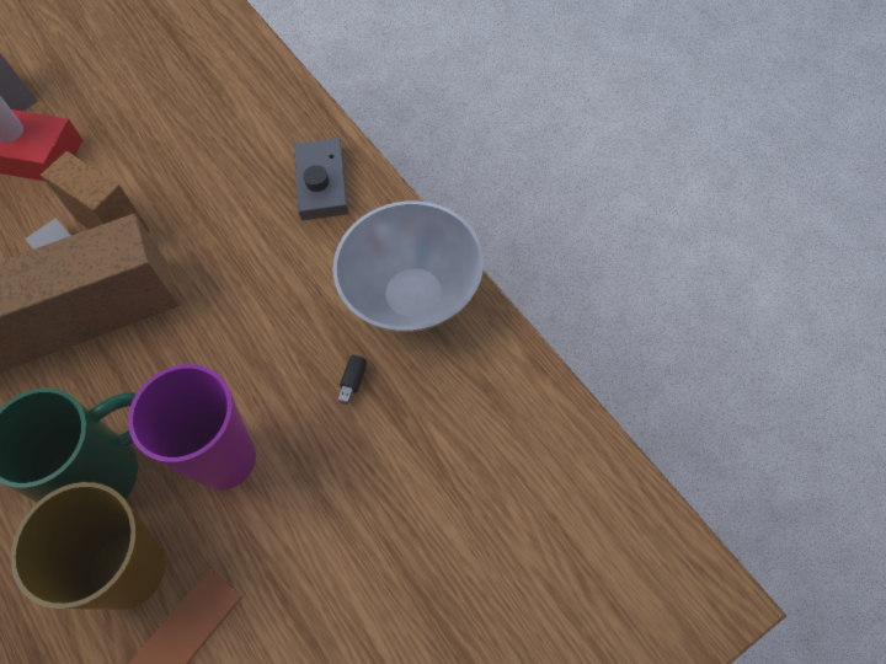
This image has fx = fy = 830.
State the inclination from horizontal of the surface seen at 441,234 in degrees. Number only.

55

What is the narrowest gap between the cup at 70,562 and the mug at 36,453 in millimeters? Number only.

7

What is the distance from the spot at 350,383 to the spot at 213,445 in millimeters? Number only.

136

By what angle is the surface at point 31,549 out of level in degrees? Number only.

82

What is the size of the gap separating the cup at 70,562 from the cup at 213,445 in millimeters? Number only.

30

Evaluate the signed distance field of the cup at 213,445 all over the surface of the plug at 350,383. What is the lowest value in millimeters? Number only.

71

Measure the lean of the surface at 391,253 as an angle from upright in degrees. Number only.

42

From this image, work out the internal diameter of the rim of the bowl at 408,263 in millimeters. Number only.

111

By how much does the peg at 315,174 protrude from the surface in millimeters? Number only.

11

